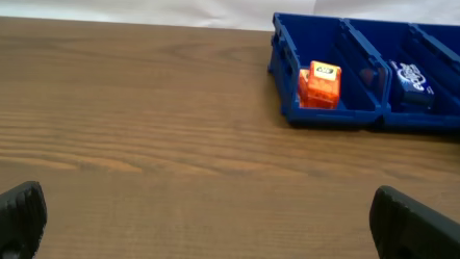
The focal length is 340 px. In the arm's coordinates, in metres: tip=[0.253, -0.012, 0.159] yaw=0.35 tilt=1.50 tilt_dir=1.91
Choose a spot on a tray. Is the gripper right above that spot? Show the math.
Tray: at (333, 114)
Where the gripper would land: below the picture
Error right in the picture ≈ 0.144 m
Error up in the picture ≈ 0.248 m
Picture right, in the arm's axes = (cos(yaw), sin(yaw)) = (cos(0.35), sin(0.35)) = (0.939, 0.343)
Picture up, in the arm's axes = (-sin(yaw), cos(yaw)) = (-0.343, 0.939)
Move = error right × picture right + error up × picture up = 0.144 × (0.939, 0.343) + 0.248 × (-0.343, 0.939) = (0.050, 0.282) m
Goal = tip + move = (0.253, -0.012) + (0.050, 0.282) = (0.303, 0.270) m
Length of the move = √(0.050² + 0.282²) = 0.286 m
Lined up (within 0.02 m)? 0.286 ≥ 0.02, so no
